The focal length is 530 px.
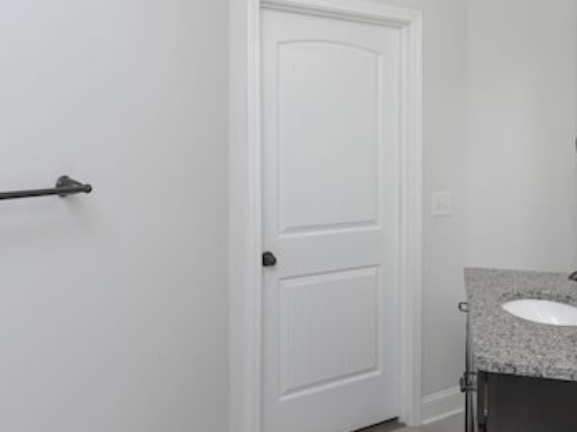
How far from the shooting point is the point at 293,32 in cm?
230

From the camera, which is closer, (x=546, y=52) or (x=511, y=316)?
(x=511, y=316)

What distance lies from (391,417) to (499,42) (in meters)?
1.98

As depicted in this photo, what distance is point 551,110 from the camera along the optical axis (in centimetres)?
271

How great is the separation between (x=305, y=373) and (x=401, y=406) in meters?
0.61

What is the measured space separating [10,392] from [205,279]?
903 mm

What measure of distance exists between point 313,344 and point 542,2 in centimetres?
202

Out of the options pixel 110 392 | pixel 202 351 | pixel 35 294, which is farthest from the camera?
pixel 202 351

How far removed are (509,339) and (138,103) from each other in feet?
3.89

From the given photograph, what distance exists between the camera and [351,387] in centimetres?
268

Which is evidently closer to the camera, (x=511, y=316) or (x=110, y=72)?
(x=110, y=72)

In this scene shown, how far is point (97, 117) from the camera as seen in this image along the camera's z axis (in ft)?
4.31

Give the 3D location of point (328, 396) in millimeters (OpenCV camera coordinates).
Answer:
(177, 835, 2621)

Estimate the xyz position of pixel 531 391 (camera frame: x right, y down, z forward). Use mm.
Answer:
(564, 404, 1348)

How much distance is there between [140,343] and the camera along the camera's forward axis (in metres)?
1.57

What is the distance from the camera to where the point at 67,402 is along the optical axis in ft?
4.24

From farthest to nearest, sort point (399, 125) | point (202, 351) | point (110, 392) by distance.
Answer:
point (399, 125) → point (202, 351) → point (110, 392)

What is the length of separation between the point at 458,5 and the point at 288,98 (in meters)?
1.10

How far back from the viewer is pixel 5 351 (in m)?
1.10

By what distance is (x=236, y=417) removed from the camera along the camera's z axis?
2.29 m

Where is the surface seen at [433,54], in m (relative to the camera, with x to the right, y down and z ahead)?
(0.71, -0.81, 2.64)

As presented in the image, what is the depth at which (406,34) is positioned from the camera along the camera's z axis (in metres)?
2.58

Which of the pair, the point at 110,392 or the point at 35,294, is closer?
the point at 35,294
